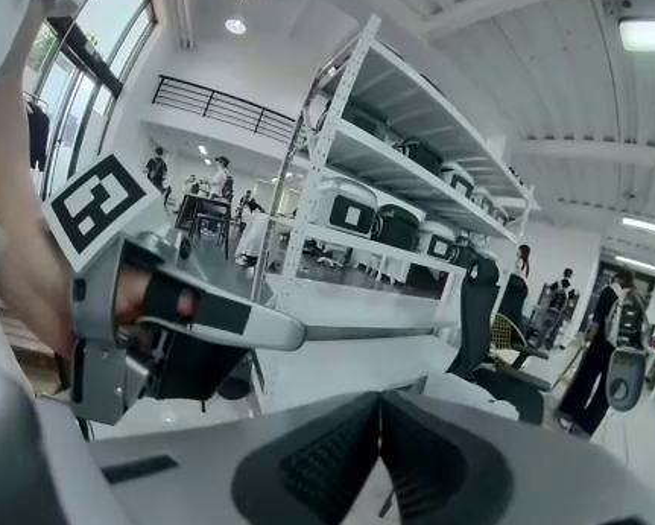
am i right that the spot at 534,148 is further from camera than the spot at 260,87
no
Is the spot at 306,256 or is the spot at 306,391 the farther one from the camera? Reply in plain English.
Farther: the spot at 306,256
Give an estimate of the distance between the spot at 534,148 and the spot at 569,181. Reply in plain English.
Roughly 1.13 meters in a straight line.
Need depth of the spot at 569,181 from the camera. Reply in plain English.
About 2.20 meters.
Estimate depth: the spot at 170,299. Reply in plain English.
0.13 meters or so.
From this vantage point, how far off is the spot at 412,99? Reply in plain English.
Somewhere near 1.06 meters.
